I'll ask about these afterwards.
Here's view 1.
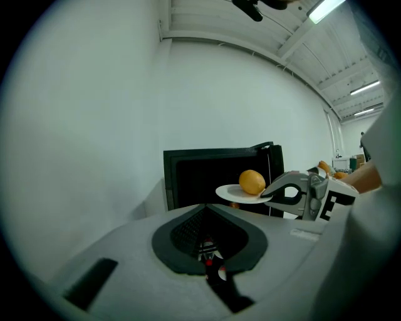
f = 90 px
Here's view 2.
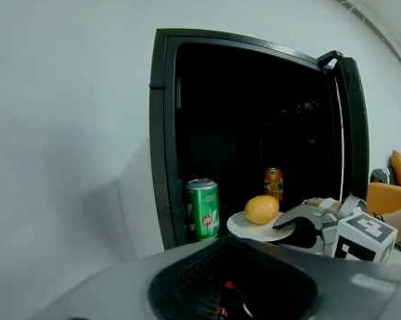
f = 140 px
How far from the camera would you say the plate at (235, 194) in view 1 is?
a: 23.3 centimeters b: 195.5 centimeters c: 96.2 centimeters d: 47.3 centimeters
a
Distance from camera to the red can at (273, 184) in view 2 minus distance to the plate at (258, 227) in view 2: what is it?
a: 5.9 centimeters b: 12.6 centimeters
b
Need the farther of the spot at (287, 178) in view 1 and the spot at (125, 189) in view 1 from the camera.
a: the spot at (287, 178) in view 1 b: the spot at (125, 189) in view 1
b
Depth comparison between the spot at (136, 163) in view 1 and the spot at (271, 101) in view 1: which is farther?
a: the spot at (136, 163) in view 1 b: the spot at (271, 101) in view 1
b
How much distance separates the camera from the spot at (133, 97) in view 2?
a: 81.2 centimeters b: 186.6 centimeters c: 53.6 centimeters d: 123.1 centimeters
c
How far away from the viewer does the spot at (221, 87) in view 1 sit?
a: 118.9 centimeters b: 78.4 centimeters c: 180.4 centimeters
b
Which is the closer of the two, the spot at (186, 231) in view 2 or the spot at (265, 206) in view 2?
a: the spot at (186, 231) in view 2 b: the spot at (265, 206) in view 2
a
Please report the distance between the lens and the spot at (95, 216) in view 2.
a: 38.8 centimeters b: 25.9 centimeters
a
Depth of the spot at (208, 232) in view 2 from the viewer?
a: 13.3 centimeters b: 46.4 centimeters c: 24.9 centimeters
c
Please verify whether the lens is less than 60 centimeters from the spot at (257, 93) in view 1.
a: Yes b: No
b
